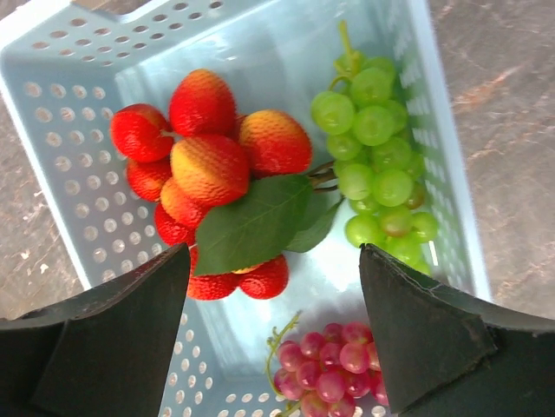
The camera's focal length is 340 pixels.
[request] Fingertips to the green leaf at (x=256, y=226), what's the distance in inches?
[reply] 1.0 inches.
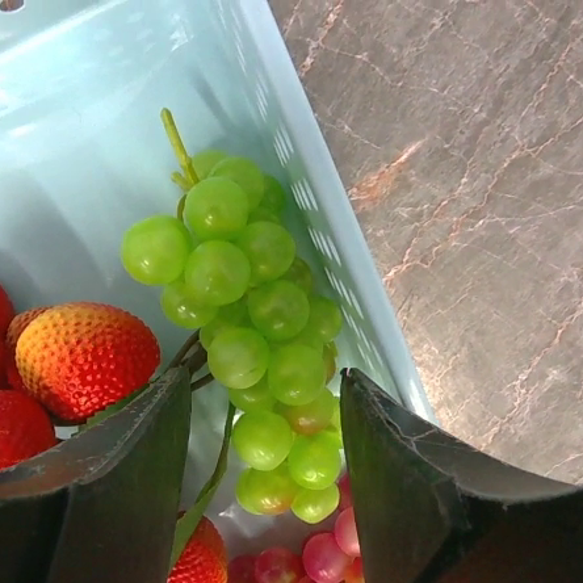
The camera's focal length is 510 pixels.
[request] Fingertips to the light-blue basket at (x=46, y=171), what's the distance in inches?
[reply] 4.7 inches.
